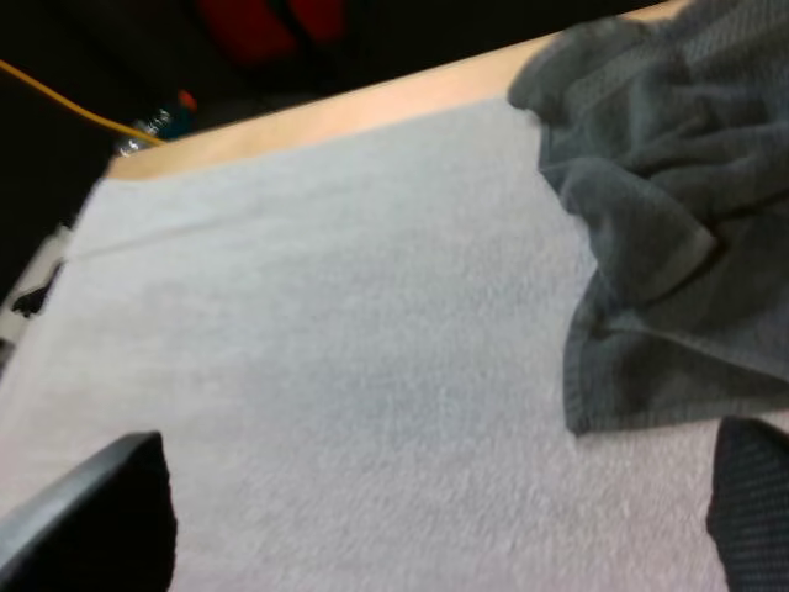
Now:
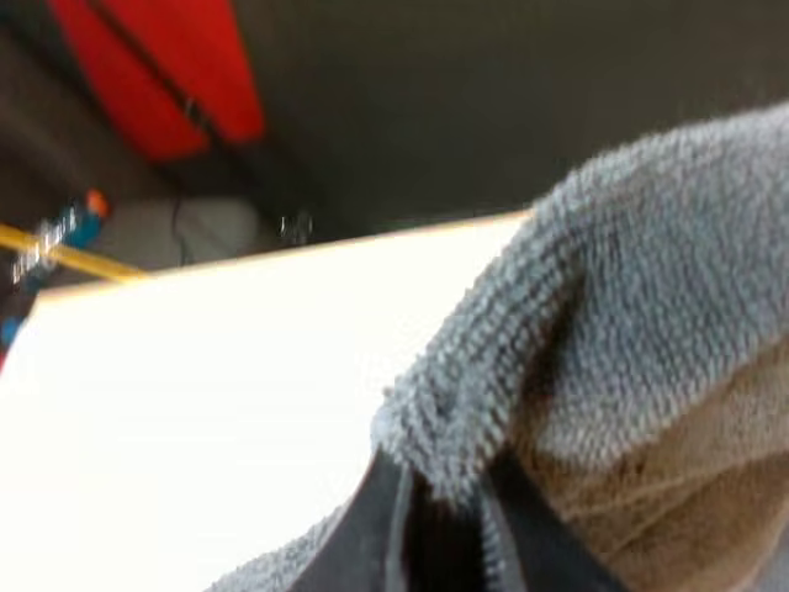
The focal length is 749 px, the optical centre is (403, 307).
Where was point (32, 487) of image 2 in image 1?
[83, 279]
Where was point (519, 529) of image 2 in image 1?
on the gripper
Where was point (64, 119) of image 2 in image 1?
[159, 18]
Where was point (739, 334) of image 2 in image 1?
out of view
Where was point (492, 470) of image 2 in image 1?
on the gripper
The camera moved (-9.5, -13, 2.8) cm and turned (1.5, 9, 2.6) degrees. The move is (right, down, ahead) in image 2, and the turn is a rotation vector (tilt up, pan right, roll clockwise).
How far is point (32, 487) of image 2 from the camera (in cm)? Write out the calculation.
Same point in image 1: (83, 279)
Lens distortion: small
Corrected for the turn = (83, 279) rotated by (-1.5, -9, -2.6) degrees = (-68, 316)
Parallax in y = 316 − 487 = -171 px
Pixels from centre = 316 − 307 = 9 px
Depth = (focal length × move down − pixels from centre × move ahead) / parallax = (749 × (-13) − 9 × 2.8) / (-171) = (-9737 − 25.2) / (-171) = -9762.2 / (-171) = 57.1 cm
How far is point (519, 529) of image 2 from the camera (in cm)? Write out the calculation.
Same point in image 1: it moves with the camera, so can't triangulate
Estimated depth ≈ 8.6 cm
